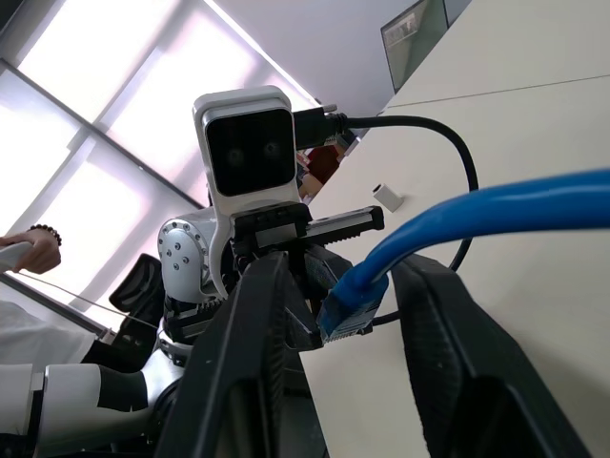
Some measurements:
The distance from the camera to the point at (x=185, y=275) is 0.303 metres.
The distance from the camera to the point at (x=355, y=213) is 0.203 metres.
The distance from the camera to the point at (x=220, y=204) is 0.188 metres.
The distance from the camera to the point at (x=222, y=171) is 0.177 metres.
